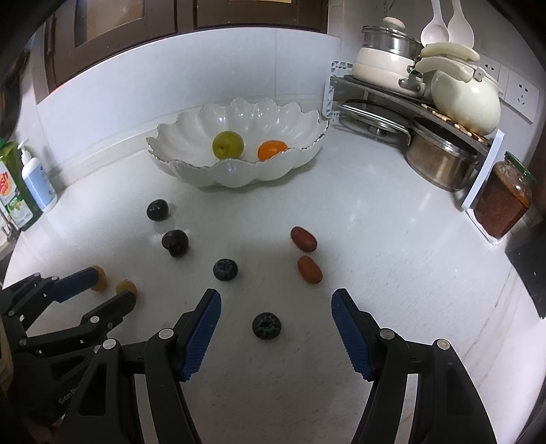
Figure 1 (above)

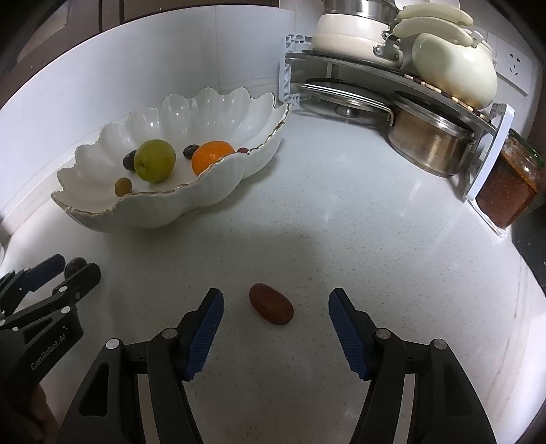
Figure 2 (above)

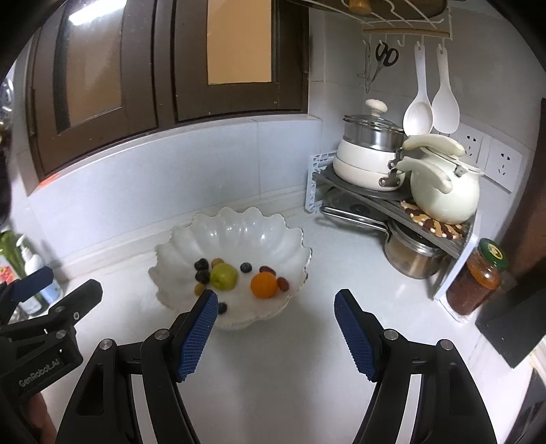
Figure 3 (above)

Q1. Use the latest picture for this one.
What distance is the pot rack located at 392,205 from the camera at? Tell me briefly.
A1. Somewhere near 36.8 cm.

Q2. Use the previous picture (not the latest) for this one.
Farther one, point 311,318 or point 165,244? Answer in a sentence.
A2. Point 165,244, it's more distant.

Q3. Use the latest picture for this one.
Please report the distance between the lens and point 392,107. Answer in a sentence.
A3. Its depth is about 35.9 cm.

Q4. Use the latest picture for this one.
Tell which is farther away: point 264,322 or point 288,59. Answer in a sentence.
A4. The more distant is point 288,59.

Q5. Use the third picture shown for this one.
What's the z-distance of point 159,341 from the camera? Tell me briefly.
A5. 6.7 cm, roughly.

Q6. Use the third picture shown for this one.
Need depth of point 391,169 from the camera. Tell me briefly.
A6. 36.0 cm, roughly.

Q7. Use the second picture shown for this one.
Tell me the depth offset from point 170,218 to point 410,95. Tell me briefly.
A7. 8.7 cm farther.

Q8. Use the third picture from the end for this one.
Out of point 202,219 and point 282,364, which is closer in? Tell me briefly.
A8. Should be point 282,364.

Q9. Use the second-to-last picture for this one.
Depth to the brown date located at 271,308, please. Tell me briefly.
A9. 12.1 cm or so.

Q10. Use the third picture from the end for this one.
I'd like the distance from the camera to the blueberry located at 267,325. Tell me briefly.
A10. Roughly 14.8 cm from the viewpoint.

